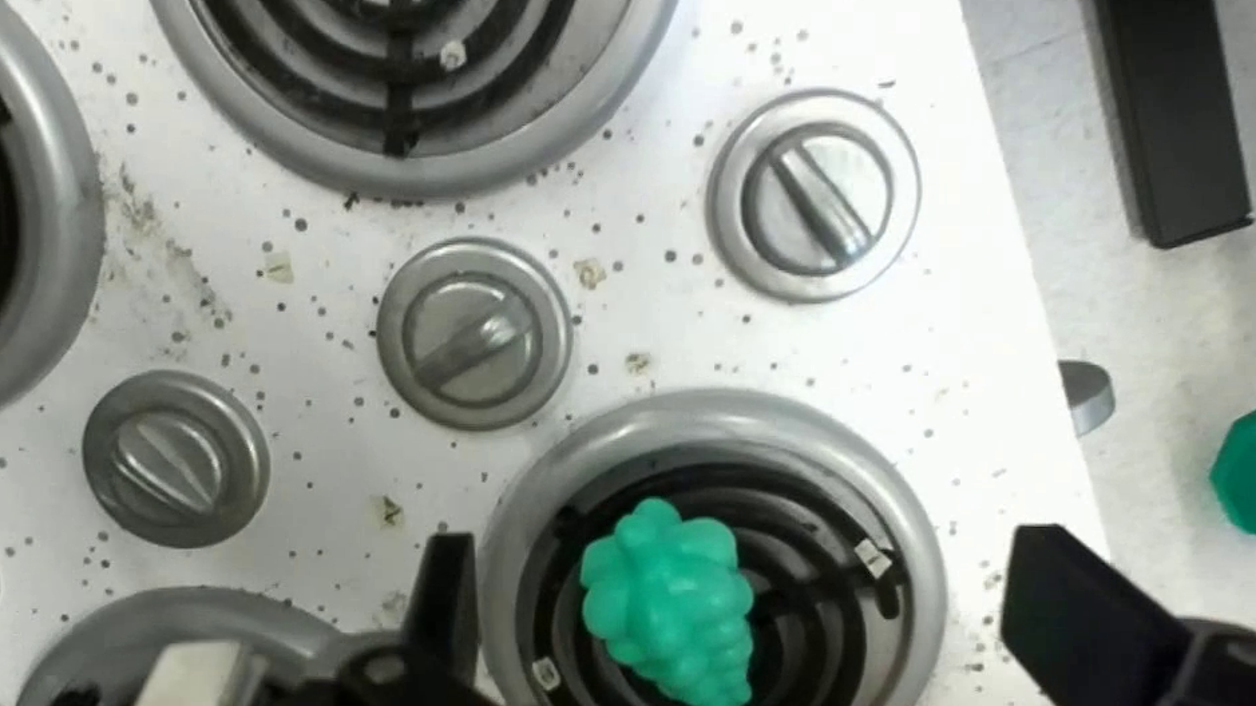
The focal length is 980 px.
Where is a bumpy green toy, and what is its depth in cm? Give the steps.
Pixel: (666, 602)
Edge pixels: (664, 693), (669, 503)
Apparent size = √((669 − 664)² + (693 − 503)²) = 190 px
Physical size ≈ 4.6 cm
Distance from the camera = focal length × physical size / apparent size = 980 × 4.6 / 190 = 23.7 cm
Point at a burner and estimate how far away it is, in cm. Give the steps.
Pixel: (417, 80)
Edge pixels: (199, 83), (633, 83)
Apparent size = 633 − 199 = 434 px
Physical size ≈ 10.8 cm
Distance from the camera = focal length × physical size / apparent size = 980 × 10.8 / 434 = 24.4 cm
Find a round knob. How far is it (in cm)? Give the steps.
Pixel: (174, 441)
Edge pixels: (109, 393), (243, 526)
Apparent size = √((243 − 109)² + (526 − 393)²) = 189 px
Physical size ≈ 5.2 cm
Distance from the camera = focal length × physical size / apparent size = 980 × 5.2 / 189 = 27.0 cm
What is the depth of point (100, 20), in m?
0.25
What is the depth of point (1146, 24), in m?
0.73
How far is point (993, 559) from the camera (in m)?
0.28
